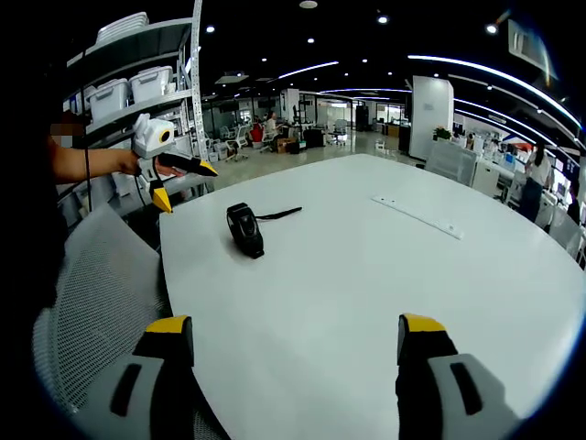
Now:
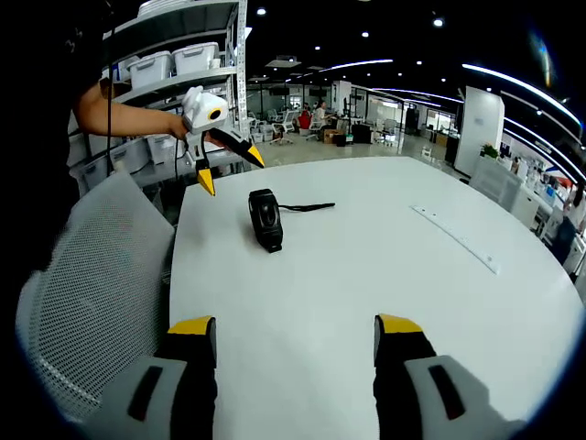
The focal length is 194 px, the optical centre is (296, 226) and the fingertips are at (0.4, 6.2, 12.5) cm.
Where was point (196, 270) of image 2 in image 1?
[191, 287]
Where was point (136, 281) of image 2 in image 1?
[137, 307]
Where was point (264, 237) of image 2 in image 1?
[247, 246]
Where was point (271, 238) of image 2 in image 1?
[254, 245]
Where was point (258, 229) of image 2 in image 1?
[240, 239]
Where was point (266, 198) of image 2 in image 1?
[244, 211]
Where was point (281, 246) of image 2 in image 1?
[263, 251]
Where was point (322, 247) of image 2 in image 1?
[299, 247]
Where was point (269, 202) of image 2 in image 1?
[247, 214]
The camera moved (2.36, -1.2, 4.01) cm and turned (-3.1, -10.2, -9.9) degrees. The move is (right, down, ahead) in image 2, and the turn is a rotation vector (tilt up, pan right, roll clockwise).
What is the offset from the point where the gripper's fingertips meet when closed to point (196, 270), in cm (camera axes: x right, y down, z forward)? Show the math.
In image 1: (191, 287)
Lens distortion: too large to triangulate
Depth ≈ 28.9 cm
Right of the camera ≈ -16.9 cm
Down from the camera ≈ 7.4 cm
Offset = (right, down, depth) − fingertips = (-16.9, 7.4, 28.9) − (0.4, 6.2, 12.5) = (-17.3, 1.2, 16.4) cm
Between the fingers? no
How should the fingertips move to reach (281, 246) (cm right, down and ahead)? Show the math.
In image 1: (263, 251)
Lens distortion: small
With the camera's turn undone = (263, 251) rotated by (3.1, 10.2, 9.9) degrees = (295, 237)
Shift in x = 295 − 281 = 14 px
Pixels from centre = 295 − 296 = -1 px
Depth = (focal length × move right − pixels from centre × move ahead) / shift = (194 × 2.36 − (-1) × 4.01) / 14 = (457.84 − (-4.01)) / 14 = 461.85 / 14 = 33.0 cm
Right of the camera = (x − centre x) × depth / focal length = (281 − 296) × 33.0 / 194 = -2.6 cm
Down from the camera = (y − centre y) × depth / focal length = (246 − 226) × 33.0 / 194 = 3.4 cm
Offset = (right, down, depth) − fingertips = (-2.6, 3.4, 33.0) − (0.4, 6.2, 12.5) = (-3.0, -2.8, 20.5) cm
Between the fingers? no
